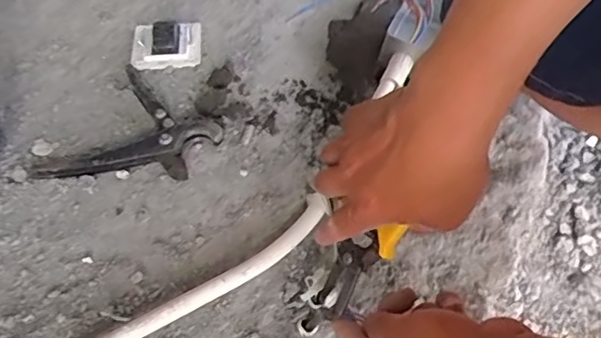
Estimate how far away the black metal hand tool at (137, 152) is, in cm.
57.5
